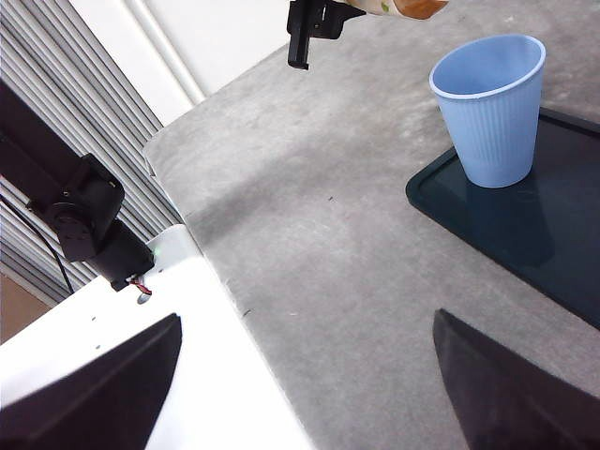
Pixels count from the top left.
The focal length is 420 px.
the dark tray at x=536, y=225 horizontal offset from tool tip: right 17.8 cm
the dark tray forward separation from the gripper tips along the gripper's axis: 20.3 cm
